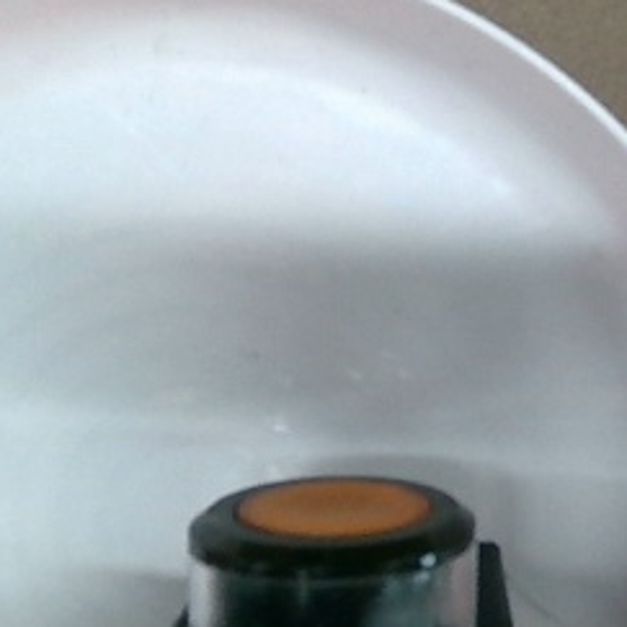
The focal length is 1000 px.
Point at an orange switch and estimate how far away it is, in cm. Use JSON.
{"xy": [331, 571], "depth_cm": 10.9}
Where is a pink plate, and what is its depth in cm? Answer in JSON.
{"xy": [112, 264], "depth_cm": 15.7}
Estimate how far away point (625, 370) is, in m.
0.15
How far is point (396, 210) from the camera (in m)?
0.15
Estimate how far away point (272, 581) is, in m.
0.11
